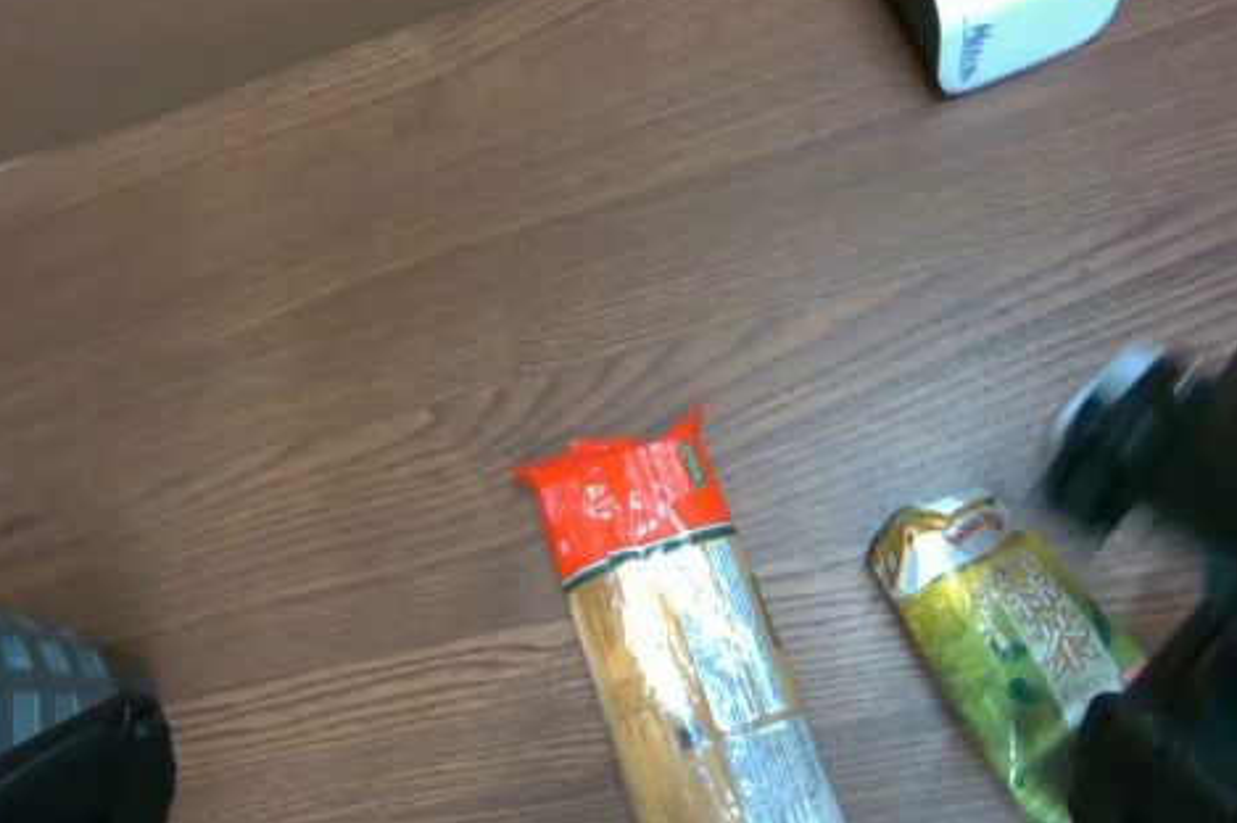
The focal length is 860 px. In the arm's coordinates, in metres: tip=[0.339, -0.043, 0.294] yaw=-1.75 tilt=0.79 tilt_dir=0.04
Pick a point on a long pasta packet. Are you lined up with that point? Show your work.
Long pasta packet: pixel (729, 790)
Spot straight below the gripper: (744, 720)
Offset right in the image: about -0.006 m
Offset up in the image: about -0.027 m
Image right, in the arm's axes = (cos(yaw), sin(yaw)) = (cos(-1.75), sin(-1.75)) = (-0.178, -0.984)
Image up, in the arm's axes = (-sin(yaw), cos(yaw)) = (0.984, -0.178)
Move = offset right * image right + offset up * image up = -0.006 * (-0.178, -0.984) + (-0.027) * (0.984, -0.178) = (-0.025, 0.011) m
Target = tip + move = (0.339, -0.043) + (-0.025, 0.011) = (0.314, -0.032) m
Distance to move = sqrt((-0.025)^2 + 0.011^2) = 0.027 m
Lined up (within 0.02 m)? 0.027 >= 0.02, so no
